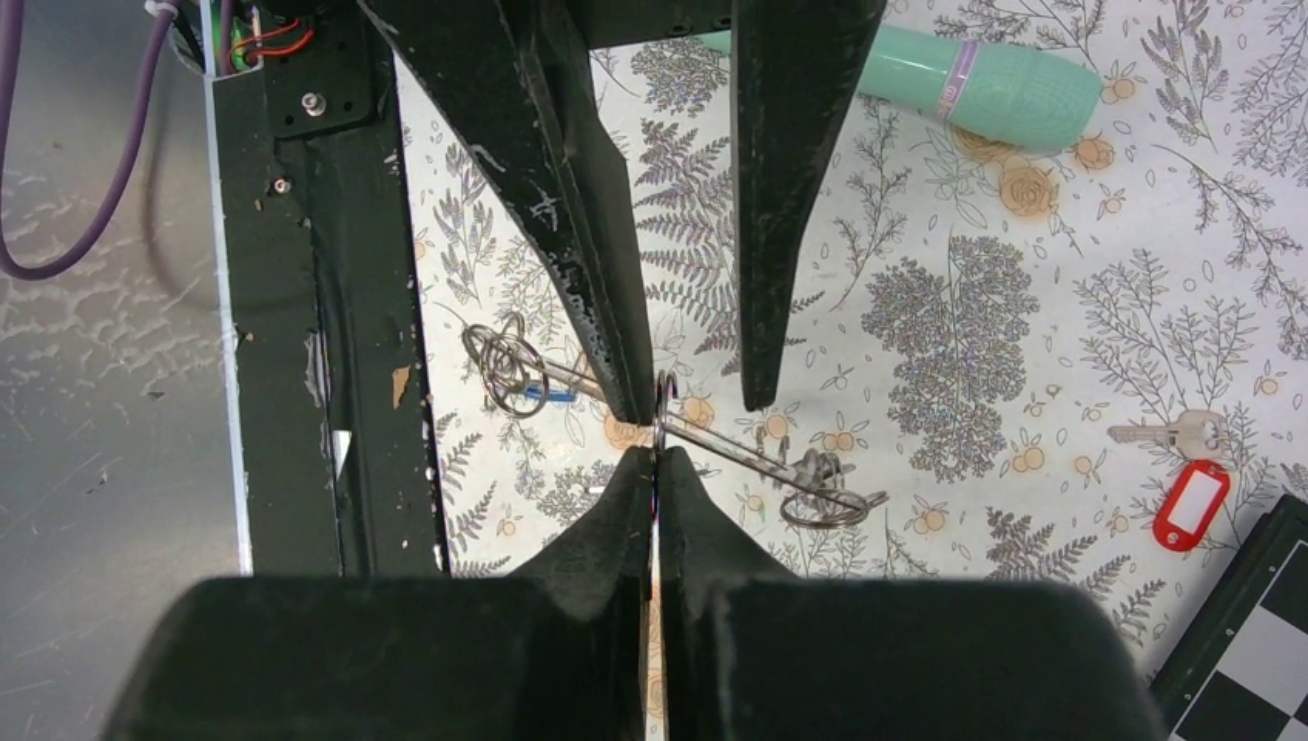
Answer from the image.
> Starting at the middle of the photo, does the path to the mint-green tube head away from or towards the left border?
away from
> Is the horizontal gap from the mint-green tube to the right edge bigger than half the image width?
no
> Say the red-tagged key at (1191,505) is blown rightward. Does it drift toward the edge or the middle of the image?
the edge
